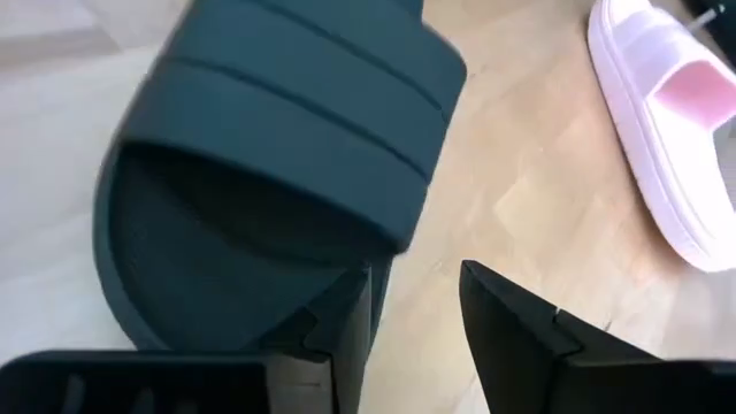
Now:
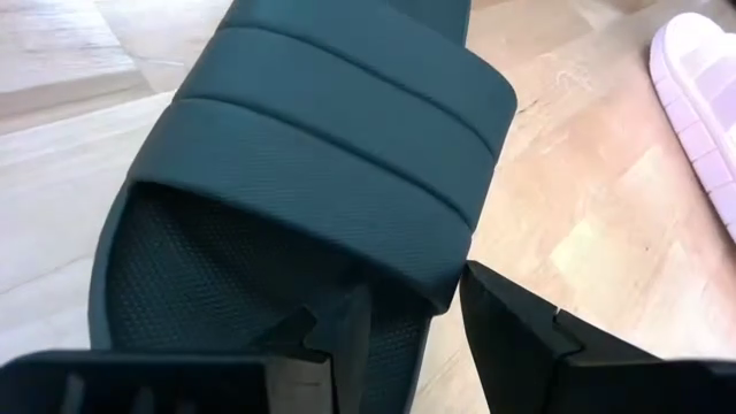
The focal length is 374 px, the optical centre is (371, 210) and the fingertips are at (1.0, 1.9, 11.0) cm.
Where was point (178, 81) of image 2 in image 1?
[150, 40]
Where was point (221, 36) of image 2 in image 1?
[197, 2]
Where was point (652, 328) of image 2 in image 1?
[573, 266]
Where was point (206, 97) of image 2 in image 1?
[192, 62]
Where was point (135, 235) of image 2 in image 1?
[127, 193]
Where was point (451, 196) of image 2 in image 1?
[412, 156]
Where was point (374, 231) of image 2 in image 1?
[351, 188]
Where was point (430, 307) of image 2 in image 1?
[393, 249]
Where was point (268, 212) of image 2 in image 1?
[258, 170]
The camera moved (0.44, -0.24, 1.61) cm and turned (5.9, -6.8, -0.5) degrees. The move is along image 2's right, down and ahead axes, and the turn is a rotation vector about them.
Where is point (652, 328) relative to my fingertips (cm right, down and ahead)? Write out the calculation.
Match in image 1: (573, 266)
Lens distortion: small
With the camera's turn undone = (573, 266) rotated by (-5.9, 6.8, 0.5) degrees = (639, 314)
Disparity in y = 314 − 328 = -14 px
Pixels from centre = 314 − 210 = 104 px
Depth = (focal length × move down − pixels from centre × move ahead) / disparity = (374 × (-0.24) − 104 × 1.61) / (-14) = (-89.76 − 167.44) / (-14) = -257.2 / (-14) = 18.4 cm
Right of the camera ≈ 14.0 cm
Down from the camera ≈ 5.9 cm
Offset = (right, down, depth) − fingertips = (14.0, 5.9, 18.4) − (1.0, 1.9, 11.0) = (13.0, 4.0, 7.4) cm
If I closed now, would that point be between the fingertips? no
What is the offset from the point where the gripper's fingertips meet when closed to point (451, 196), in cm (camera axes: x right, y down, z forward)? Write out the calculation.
Match in image 1: (412, 156)
Lens distortion: small
With the camera's turn undone = (412, 156) rotated by (-5.9, 6.8, 0.5) degrees = (457, 195)
Disparity in x = 457 − 451 = 6 px, too small to triangulate
Estimated depth ≈ 11.1 cm
Right of the camera = (x − centre x) × depth / focal length = (451 − 371) × 11.1 / 374 = 2.4 cm
Down from the camera = (y − centre y) × depth / focal length = (196 − 210) × 11.1 / 374 = -0.4 cm
Offset = (right, down, depth) − fingertips = (2.4, -0.4, 11.1) − (1.0, 1.9, 11.0) = (1.4, -2.3, 0.1) cm
If I closed now, would that point be between the fingertips? no
